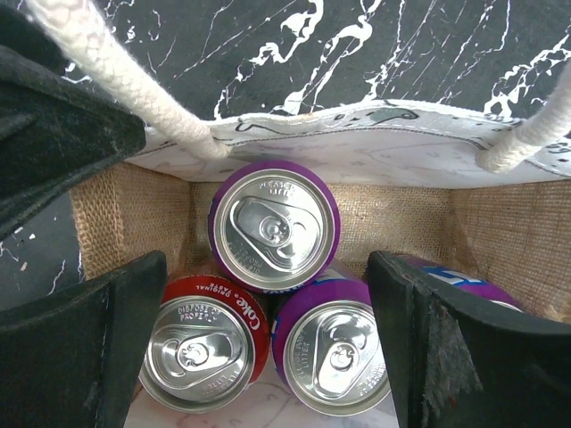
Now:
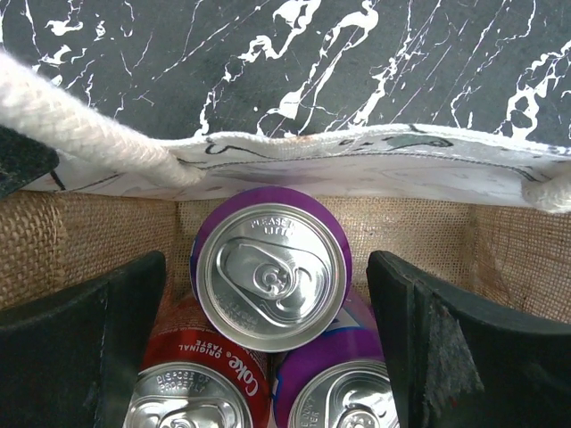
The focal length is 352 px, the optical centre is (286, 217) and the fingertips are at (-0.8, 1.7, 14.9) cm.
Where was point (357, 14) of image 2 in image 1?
[353, 27]
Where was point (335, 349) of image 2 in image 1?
[324, 292]
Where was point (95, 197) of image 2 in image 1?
[134, 167]
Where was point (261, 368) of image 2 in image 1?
[263, 311]
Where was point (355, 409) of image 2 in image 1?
[339, 341]
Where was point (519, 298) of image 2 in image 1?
[485, 267]
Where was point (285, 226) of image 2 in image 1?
[286, 188]
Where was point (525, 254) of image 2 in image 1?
[490, 229]
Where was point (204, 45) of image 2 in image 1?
[220, 49]
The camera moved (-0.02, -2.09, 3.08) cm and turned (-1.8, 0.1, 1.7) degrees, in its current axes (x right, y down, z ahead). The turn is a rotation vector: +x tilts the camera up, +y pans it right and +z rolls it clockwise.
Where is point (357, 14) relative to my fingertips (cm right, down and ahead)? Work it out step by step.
Match in image 1: (353, 27)
Lens distortion: small
With the camera's turn undone = (353, 27) rotated by (1.8, -0.1, -1.7) degrees = (348, 11)
Shift in x = 348 - 357 = -9 px, too small to triangulate
Depth by eye ≈ 23.2 cm
Right of the camera = (x - centre x) · depth / focal length = (357 - 286) · 23.2 / 352 = 4.7 cm
Down from the camera = (y - centre y) · depth / focal length = (14 - 217) · 23.2 / 352 = -13.4 cm
From the fingertips = (right, down, depth) - fingertips = (4.7, -13.4, 23.2) - (-0.8, 1.7, 14.9) = (5.5, -15.1, 8.3) cm
Between the fingers? no
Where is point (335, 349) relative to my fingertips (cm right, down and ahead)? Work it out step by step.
Match in image 1: (324, 292)
Lens distortion: small
With the camera's turn undone = (324, 292) rotated by (1.8, -0.1, -1.7) degrees = (325, 279)
Shift in y = 279 - 349 = -70 px
Pixels from centre = 279 - 217 = 62 px
Depth = (focal length · move down - pixels from centre · move ahead) / shift = (352 · (-2.09) - 62 · 3.08) / (-70) = (-735.68 - 190.96) / (-70) = -926.64 / (-70) = 13.2 cm
Right of the camera = (x - centre x) · depth / focal length = (335 - 286) · 13.2 / 352 = 1.8 cm
Down from the camera = (y - centre y) · depth / focal length = (349 - 217) · 13.2 / 352 = 4.9 cm
From the fingertips = (right, down, depth) - fingertips = (1.8, 4.9, 13.2) - (-0.8, 1.7, 14.9) = (2.6, 3.2, -1.7) cm
Between the fingers? maybe
